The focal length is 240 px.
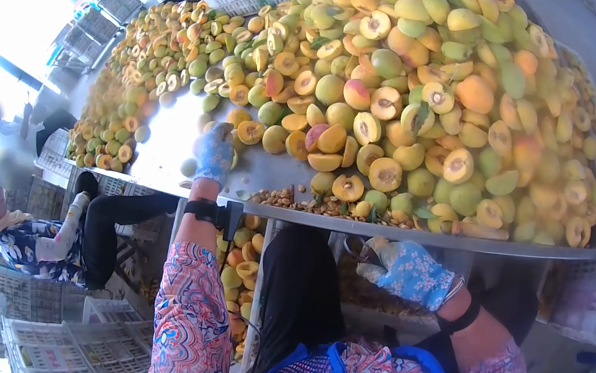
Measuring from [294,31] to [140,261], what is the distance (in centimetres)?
132.5

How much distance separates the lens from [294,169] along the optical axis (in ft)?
1.674

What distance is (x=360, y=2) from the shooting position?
1.182 ft

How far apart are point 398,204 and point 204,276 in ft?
1.079

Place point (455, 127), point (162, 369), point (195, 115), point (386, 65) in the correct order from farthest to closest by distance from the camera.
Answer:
point (195, 115) > point (386, 65) > point (455, 127) > point (162, 369)

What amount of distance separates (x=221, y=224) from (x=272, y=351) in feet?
0.894

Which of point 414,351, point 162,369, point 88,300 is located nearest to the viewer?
point 162,369

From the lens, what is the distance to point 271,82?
1.659 ft

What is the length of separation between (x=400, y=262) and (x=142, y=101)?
39.98 inches

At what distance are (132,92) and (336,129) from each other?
876 mm

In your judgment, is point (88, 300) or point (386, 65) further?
point (88, 300)

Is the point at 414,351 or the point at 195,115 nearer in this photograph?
the point at 414,351

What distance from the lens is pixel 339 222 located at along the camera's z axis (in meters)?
0.393

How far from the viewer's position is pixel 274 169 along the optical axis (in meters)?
0.529

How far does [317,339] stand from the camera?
0.396m

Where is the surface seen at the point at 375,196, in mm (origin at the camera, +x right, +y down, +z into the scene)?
(135, 17, 410)

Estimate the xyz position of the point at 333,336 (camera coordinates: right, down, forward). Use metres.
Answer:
(0.073, 0.293, 0.408)

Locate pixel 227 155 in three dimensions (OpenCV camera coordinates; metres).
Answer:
(-0.128, -0.056, 0.427)

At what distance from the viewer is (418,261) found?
28.7 cm

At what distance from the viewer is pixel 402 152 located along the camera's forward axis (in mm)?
395

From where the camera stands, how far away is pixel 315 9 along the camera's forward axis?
0.447m

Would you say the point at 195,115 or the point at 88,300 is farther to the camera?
the point at 88,300

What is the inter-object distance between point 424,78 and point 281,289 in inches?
18.15
